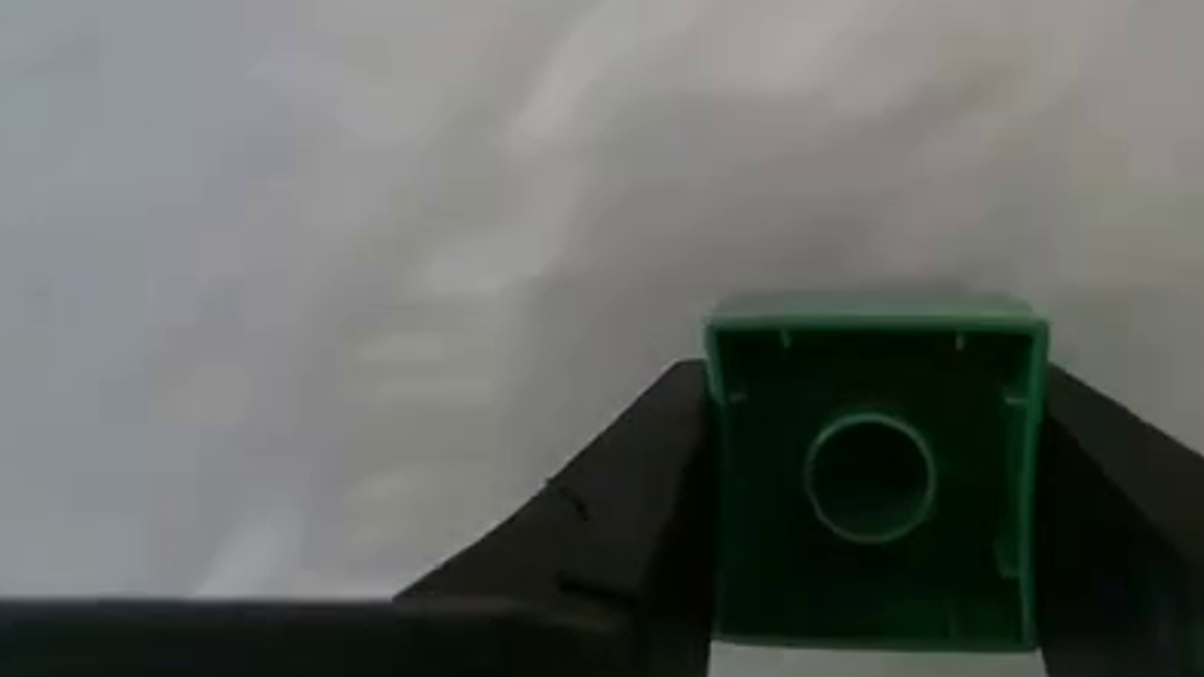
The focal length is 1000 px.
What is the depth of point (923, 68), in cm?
11.7
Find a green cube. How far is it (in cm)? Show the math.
Location: (874, 390)
Opposite edges: (870, 646), (877, 300)
Apparent span = √((877 - 870)² + (646 - 300)²) = 346 px
Actual span ≈ 3.2 cm
Depth = focal length · actual span / apparent span = 1000 · 3.2 / 346 = 9.2 cm
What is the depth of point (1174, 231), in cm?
11.9
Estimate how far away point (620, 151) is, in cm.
11.6
